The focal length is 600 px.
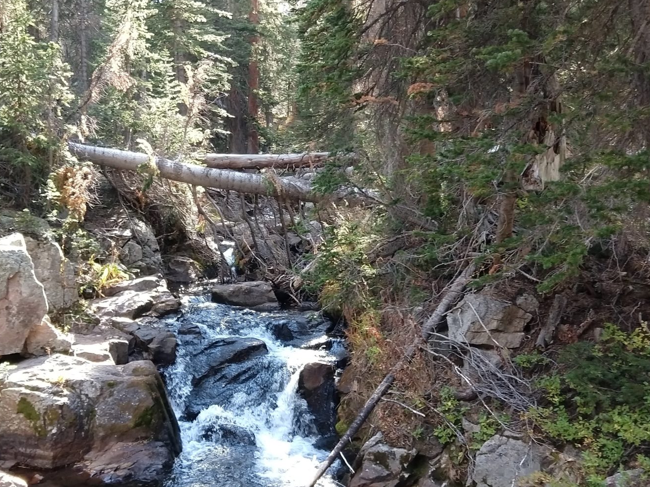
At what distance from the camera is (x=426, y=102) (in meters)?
10.3

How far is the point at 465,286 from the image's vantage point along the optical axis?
31.7 feet

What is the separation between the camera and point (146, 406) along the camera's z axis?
9.74 m

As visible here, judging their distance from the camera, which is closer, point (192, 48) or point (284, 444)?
point (284, 444)

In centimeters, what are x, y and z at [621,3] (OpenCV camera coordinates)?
(358, -293, 786)

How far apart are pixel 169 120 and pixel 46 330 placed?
8.26 m

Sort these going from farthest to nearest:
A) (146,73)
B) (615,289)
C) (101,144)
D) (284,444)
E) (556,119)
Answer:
1. (146,73)
2. (101,144)
3. (284,444)
4. (615,289)
5. (556,119)

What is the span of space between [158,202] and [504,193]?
11.4m

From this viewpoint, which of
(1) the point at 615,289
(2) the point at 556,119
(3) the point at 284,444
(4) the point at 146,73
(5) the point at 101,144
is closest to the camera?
(2) the point at 556,119

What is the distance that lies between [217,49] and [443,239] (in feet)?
67.0

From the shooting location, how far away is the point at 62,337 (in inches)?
411

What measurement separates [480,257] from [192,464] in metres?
5.77

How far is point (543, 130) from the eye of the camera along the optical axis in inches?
339

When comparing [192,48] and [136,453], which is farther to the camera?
[192,48]

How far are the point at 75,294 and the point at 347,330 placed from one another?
5.74m

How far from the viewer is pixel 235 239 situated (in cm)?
1993

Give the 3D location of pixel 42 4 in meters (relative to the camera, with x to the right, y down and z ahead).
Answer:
(-13.27, -11.24, 27.34)

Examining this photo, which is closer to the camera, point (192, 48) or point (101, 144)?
point (101, 144)

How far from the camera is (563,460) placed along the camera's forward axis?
282 inches

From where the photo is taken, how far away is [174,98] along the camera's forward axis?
19040 mm

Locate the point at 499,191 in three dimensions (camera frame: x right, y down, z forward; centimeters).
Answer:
(198, -60, 719)

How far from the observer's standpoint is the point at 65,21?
101ft

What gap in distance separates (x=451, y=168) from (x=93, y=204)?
1141cm
